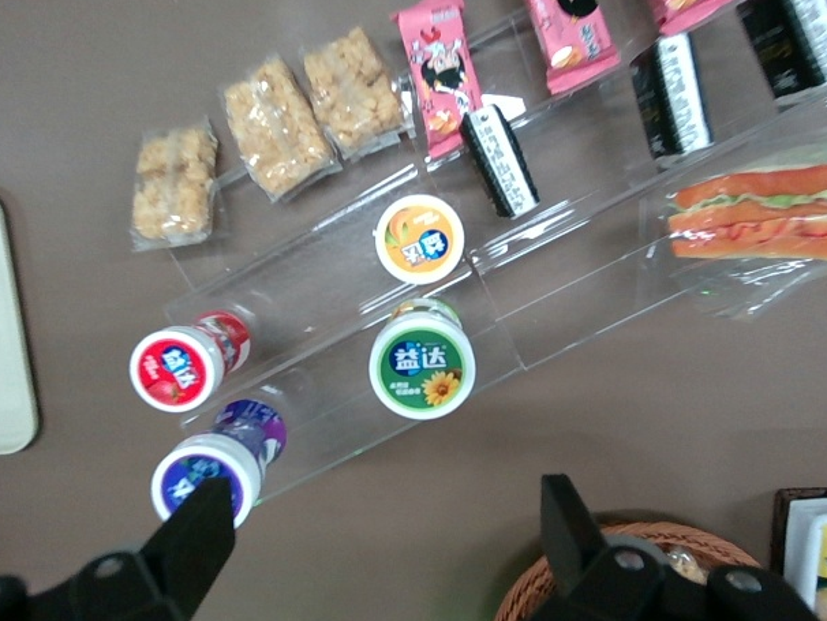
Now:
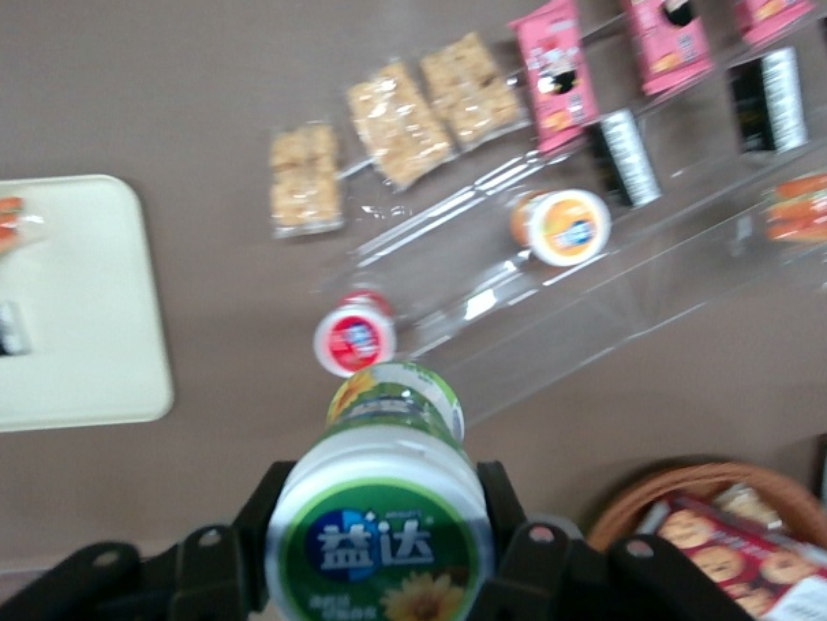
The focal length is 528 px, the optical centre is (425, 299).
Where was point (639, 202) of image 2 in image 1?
[515, 212]
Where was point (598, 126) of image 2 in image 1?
[467, 121]
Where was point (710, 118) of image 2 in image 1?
[634, 124]
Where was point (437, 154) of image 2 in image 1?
[314, 160]
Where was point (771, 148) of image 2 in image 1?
[674, 150]
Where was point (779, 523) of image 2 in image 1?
hidden
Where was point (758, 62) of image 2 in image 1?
[653, 48]
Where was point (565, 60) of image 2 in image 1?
[449, 55]
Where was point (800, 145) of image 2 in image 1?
[705, 146]
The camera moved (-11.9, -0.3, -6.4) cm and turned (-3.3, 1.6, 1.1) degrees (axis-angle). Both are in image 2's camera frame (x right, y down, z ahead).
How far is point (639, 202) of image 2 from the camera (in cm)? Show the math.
Match in image 1: (515, 212)
Lens distortion: small
Corrected for the turn = (515, 212) rotated by (3.3, -1.6, -1.1) degrees = (499, 179)
Shift in x = 499 - 639 = -140 px
Pixels from centre = 499 - 425 = 74 px
Depth = (focal length * move right - pixels from centre * move ahead) / shift = (528 * (-11.9) - 74 * (-6.4)) / (-140) = (-6283.2 - (-473.6)) / (-140) = -5809.6 / (-140) = 41.5 cm
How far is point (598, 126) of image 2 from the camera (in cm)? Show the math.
Match in image 1: (467, 121)
Lens distortion: small
Corrected for the turn = (467, 121) rotated by (3.3, -1.6, -1.1) degrees = (449, 86)
Shift in x = 449 - 598 = -149 px
Pixels from centre = 449 - 425 = 24 px
Depth = (focal length * move right - pixels from centre * move ahead) / shift = (528 * (-11.9) - 24 * (-6.4)) / (-149) = (-6283.2 - (-153.6)) / (-149) = -6129.6 / (-149) = 41.1 cm
